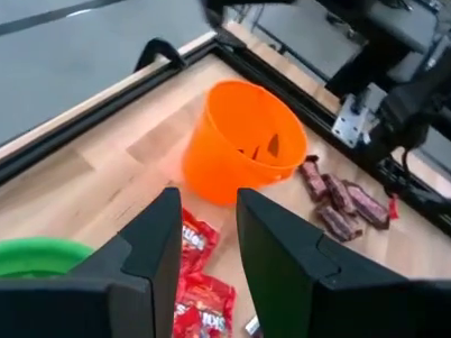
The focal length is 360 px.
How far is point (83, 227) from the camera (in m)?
0.402
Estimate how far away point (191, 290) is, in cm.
39.2
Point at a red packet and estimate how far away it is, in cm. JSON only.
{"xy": [200, 236], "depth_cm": 43.9}
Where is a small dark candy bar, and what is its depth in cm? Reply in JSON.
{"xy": [342, 201], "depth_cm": 56.8}
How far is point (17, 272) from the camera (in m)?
0.247
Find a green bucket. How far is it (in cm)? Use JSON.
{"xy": [40, 257], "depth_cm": 24.6}
